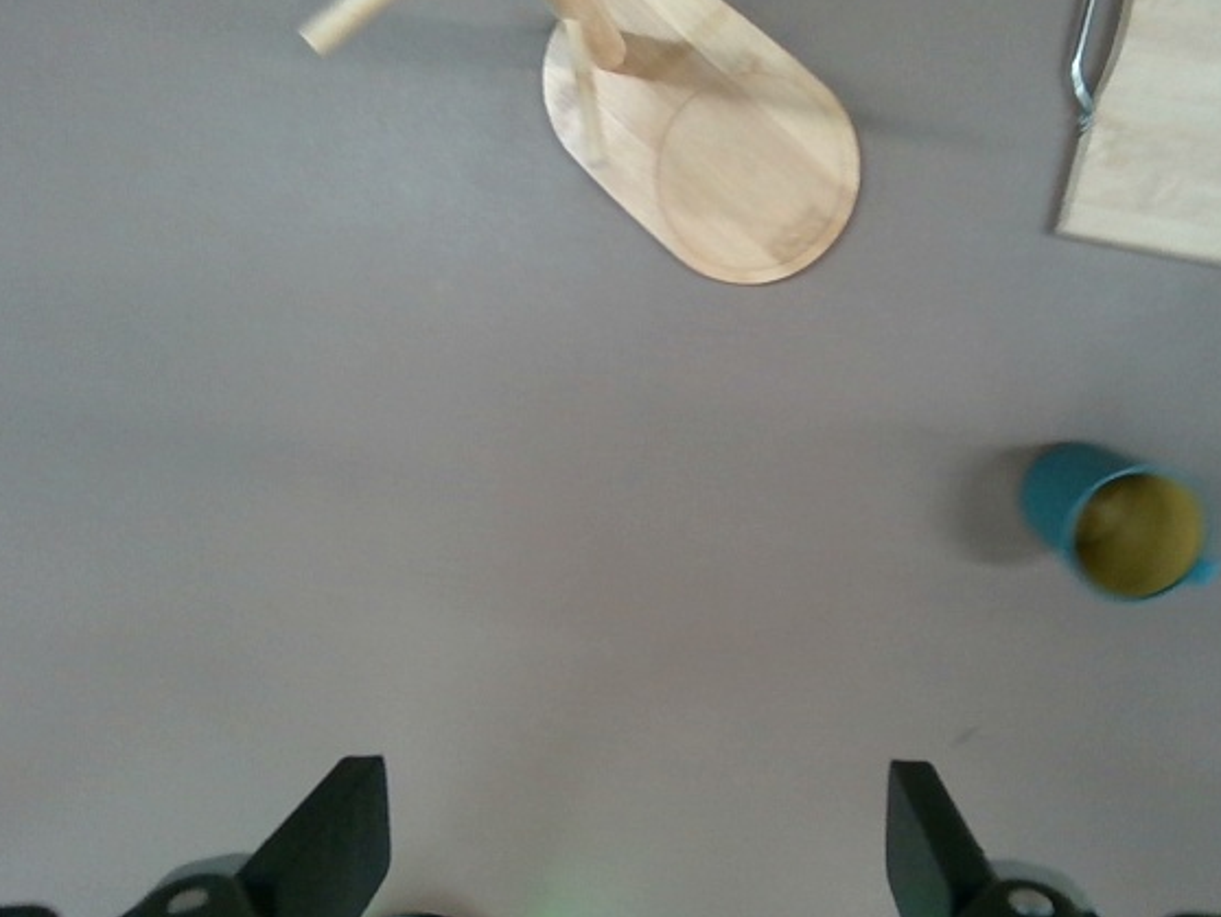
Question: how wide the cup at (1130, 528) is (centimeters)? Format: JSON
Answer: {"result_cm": 11.6}

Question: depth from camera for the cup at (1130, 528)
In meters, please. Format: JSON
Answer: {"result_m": 0.558}

